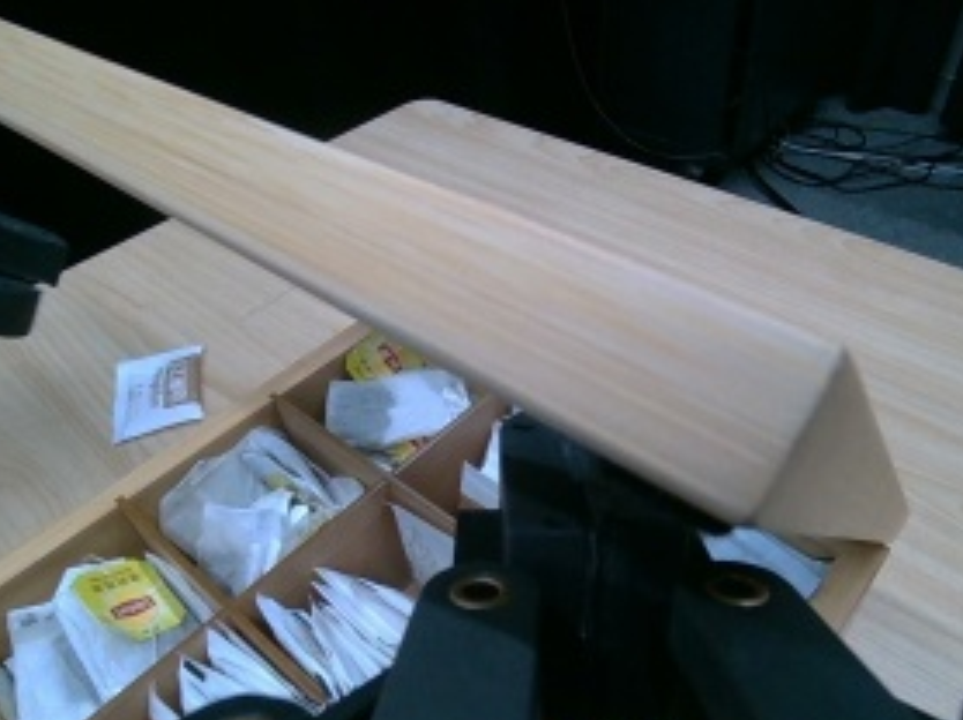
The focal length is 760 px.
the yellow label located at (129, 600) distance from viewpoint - 255 mm
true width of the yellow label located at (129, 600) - 23 mm
